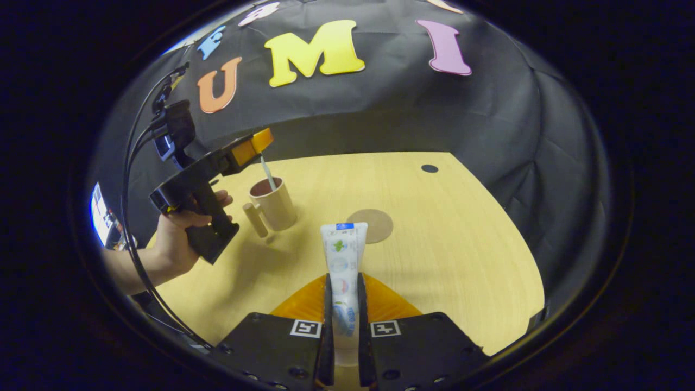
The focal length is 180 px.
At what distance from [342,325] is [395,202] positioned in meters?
0.304

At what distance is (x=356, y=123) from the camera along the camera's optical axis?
518mm

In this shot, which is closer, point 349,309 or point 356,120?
point 349,309

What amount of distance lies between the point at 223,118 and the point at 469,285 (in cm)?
93.3

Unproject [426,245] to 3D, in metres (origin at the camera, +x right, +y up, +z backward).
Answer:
(0.130, -0.086, -0.264)

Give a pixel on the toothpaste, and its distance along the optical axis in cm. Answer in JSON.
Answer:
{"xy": [343, 266], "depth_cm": 13.3}

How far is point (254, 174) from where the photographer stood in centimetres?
56.3

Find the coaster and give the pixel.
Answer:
[371, 225]

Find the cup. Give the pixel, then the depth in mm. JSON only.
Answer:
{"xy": [273, 203], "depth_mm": 280}

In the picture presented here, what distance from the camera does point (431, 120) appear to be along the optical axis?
1.555ft

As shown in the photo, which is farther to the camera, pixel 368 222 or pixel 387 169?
pixel 387 169

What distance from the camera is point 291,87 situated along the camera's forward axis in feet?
1.463

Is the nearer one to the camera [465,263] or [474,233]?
[465,263]

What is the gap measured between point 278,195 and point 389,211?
0.698 ft

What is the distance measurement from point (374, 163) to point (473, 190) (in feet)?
0.997

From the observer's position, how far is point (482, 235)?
0.842 feet

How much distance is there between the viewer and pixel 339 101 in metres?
0.474

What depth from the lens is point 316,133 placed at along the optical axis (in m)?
0.552

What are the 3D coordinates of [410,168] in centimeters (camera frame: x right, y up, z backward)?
(18.0, 10.7, -48.2)

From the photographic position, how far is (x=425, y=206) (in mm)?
342
